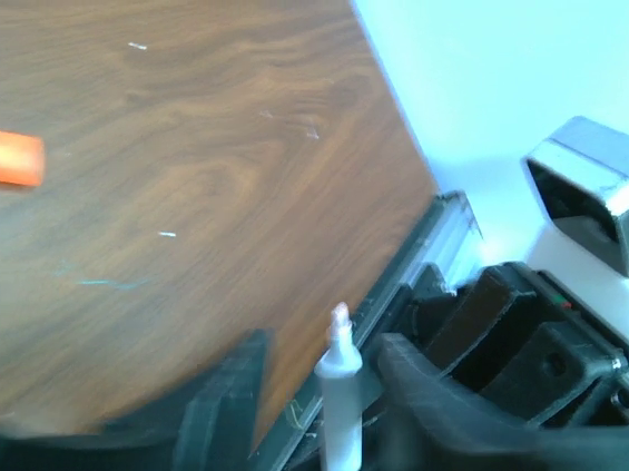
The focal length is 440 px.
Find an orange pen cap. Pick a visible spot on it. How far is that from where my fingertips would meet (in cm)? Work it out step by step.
Where the fingertips would meet: at (322, 341), depth: about 14.8 cm
Orange pen cap: at (11, 155), depth: about 22.2 cm
Ahead = object depth - fingertip depth = 22.2 - 14.8 = 7.4 cm
Right of the fingertips: about -16.5 cm
Down from the fingertips: about -8.4 cm
Distance = sqrt(ahead^2 + right^2 + down^2) = sqrt(7.4^2 + (-16.5)^2 + (-8.4)^2) = 19.9 cm
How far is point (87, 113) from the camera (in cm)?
27.2
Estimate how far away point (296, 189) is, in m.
0.413
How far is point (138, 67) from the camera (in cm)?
30.7
